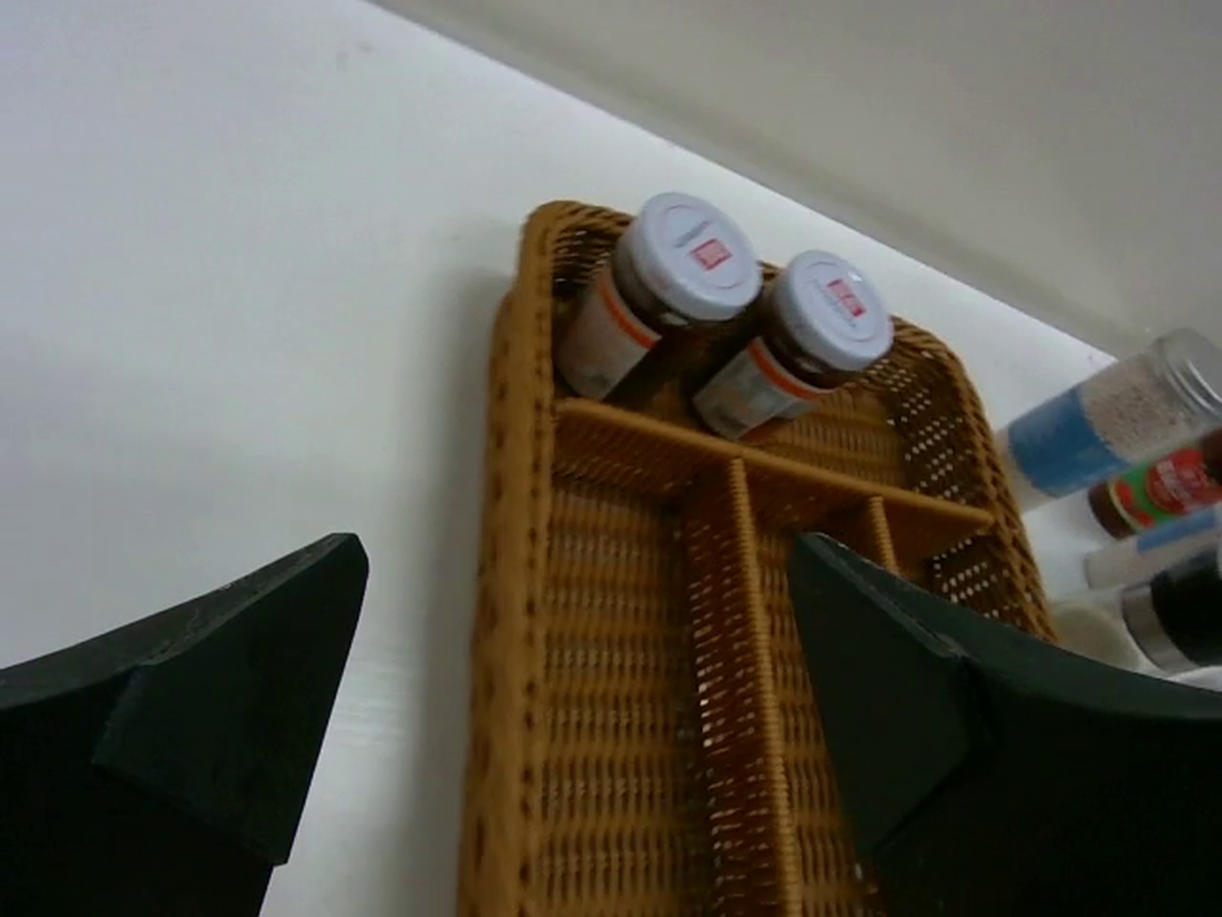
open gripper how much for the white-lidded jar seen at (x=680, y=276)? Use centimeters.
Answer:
approx. 5.3cm
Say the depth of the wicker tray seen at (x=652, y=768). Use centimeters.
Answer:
approx. 30.0cm
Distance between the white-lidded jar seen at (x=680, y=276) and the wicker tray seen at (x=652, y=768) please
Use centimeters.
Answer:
approx. 20.0cm
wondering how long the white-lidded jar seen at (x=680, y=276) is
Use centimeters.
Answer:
approx. 10.6cm
